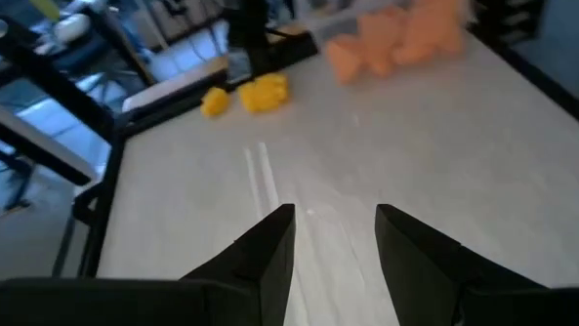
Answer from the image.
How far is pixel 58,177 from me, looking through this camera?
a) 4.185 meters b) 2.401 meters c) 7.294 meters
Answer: b) 2.401 meters
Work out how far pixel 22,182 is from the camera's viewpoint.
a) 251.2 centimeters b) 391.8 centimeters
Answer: a) 251.2 centimeters
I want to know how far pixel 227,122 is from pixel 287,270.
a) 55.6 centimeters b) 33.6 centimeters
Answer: a) 55.6 centimeters
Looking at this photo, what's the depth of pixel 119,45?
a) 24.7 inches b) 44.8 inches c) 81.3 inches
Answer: c) 81.3 inches
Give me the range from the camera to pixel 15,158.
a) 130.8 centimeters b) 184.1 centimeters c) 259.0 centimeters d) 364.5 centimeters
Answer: c) 259.0 centimeters
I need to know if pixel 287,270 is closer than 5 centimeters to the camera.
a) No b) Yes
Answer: a) No
